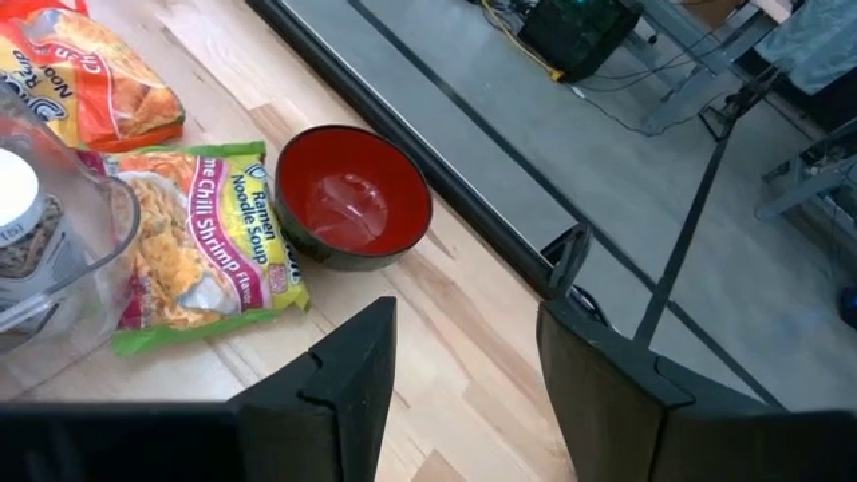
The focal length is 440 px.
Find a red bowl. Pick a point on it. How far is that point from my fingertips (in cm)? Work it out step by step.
Where the fingertips would meet: at (470, 317), depth ≈ 10.9 cm
Red bowl: at (351, 198), depth ≈ 33.7 cm
Forward = object depth - fingertip depth = 33.7 - 10.9 = 22.8 cm
Right of the fingertips ≈ -7.0 cm
Down from the fingertips ≈ -5.3 cm
Straight-line distance = √(forward² + right² + down²) = √(22.8² + (-7.0)² + (-5.3)²) = 24.4 cm
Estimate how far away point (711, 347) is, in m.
1.96
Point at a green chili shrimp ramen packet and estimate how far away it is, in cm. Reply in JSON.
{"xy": [201, 241], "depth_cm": 27.3}
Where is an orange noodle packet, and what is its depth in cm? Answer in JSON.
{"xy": [93, 81], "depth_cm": 29.6}
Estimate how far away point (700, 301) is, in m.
2.10
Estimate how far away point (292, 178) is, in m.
0.31
